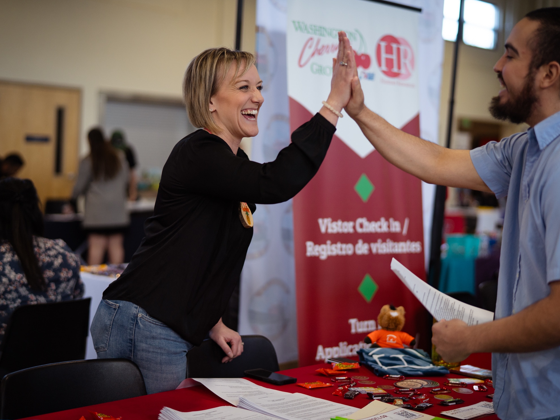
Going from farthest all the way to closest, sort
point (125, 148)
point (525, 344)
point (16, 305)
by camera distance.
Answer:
point (125, 148) > point (16, 305) > point (525, 344)

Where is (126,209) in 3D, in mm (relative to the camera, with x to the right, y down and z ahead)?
(-1509, -2, 5786)

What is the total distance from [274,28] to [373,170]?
88cm

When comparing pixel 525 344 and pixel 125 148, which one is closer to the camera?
pixel 525 344

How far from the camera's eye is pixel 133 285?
1.55 m

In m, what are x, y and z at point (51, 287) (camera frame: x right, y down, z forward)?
(-1.05, 0.36, 2.70)

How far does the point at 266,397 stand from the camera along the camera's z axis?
143 centimetres

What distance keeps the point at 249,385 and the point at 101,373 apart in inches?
15.0

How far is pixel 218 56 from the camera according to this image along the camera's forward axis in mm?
1643

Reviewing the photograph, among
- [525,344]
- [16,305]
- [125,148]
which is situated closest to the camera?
[525,344]

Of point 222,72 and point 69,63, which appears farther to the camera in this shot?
point 69,63

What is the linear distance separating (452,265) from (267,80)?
2.53 meters

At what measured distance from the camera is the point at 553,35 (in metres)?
1.19

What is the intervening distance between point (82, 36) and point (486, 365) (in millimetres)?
6873

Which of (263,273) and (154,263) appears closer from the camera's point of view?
(154,263)

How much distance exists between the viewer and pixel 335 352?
2.91 metres

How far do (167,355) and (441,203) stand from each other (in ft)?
7.36

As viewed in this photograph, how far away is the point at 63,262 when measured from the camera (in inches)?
108

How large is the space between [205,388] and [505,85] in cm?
102

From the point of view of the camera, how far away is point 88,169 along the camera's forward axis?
551 cm

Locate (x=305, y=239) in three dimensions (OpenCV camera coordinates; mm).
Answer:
(122, 142, 2821)

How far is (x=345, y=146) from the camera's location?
2954 mm

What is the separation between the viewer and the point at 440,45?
11.1ft
